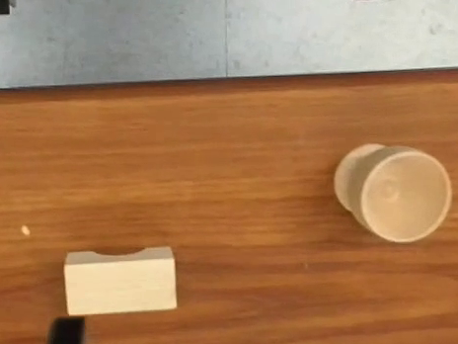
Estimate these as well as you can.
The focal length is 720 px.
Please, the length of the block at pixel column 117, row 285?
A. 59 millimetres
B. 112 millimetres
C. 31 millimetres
A
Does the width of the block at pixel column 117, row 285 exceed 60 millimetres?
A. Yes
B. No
B
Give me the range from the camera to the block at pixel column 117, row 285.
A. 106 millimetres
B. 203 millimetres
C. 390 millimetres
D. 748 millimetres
C
